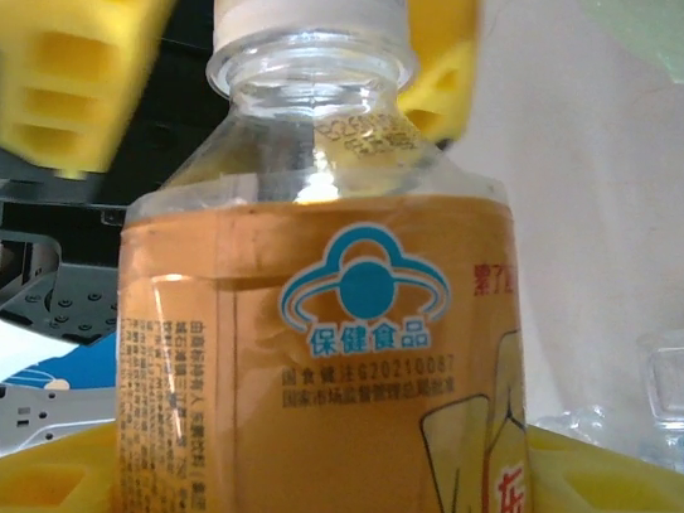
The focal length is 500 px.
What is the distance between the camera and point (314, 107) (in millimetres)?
73

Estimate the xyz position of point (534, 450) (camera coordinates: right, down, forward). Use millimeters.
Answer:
(30, 30, 78)

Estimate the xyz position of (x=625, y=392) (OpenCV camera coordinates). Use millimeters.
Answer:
(199, 96, 353)

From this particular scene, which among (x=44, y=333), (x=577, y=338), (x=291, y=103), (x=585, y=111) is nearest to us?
(x=291, y=103)

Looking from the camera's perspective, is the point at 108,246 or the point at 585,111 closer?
the point at 108,246

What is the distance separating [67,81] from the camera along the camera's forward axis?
6.8cm

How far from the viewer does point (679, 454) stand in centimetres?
27.9

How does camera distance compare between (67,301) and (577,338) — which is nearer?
(67,301)

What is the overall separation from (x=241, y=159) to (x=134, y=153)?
7.4 centimetres

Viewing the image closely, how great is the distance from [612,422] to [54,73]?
39.6cm

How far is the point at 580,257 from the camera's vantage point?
0.397 meters

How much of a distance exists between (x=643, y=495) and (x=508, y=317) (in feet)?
0.110

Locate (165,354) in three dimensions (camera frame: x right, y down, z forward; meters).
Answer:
(-0.020, 0.011, 0.056)

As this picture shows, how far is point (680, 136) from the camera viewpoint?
0.363m

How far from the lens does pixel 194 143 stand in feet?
0.448

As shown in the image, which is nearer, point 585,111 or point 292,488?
point 292,488

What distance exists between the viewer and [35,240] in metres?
0.202

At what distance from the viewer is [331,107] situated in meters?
0.072

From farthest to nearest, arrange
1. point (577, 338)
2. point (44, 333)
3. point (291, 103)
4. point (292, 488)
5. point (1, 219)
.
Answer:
1. point (577, 338)
2. point (44, 333)
3. point (1, 219)
4. point (291, 103)
5. point (292, 488)

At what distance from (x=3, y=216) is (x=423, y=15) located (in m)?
0.188

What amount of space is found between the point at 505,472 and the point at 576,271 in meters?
0.374

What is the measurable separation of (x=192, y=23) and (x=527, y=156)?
0.383 m

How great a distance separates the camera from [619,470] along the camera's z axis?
7.3cm
